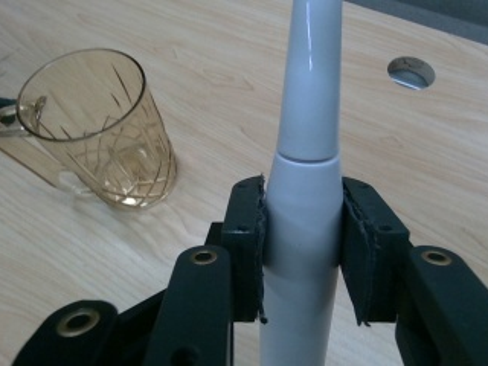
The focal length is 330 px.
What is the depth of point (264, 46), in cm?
37.4
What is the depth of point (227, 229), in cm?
7.6
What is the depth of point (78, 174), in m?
0.22
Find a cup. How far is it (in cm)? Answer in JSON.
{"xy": [81, 125], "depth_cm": 24.8}
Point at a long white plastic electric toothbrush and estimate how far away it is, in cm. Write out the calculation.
Location: (304, 197)
Endpoints: (269, 181), (341, 184)
Apparent span = √((341 − 269)² + (184 − 181)²) = 72 px
Actual span ≈ 1.9 cm
Depth = focal length × actual span ÷ apparent span = 330 × 1.9 ÷ 72 = 8.7 cm
